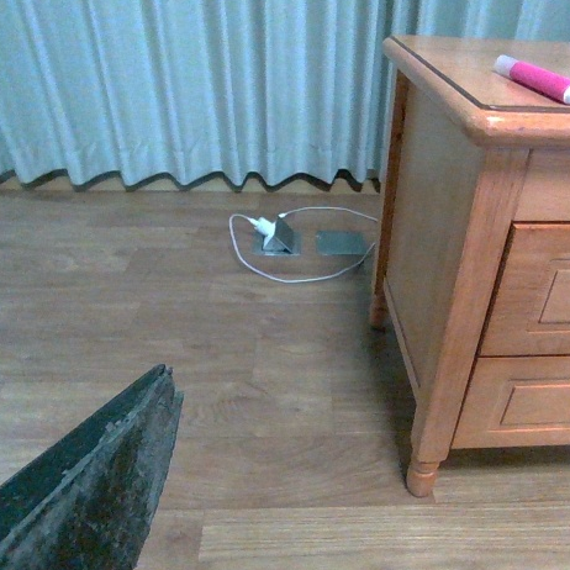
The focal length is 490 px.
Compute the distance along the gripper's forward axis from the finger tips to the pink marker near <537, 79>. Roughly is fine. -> 14 in
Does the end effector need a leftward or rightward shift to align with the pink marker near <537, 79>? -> Right
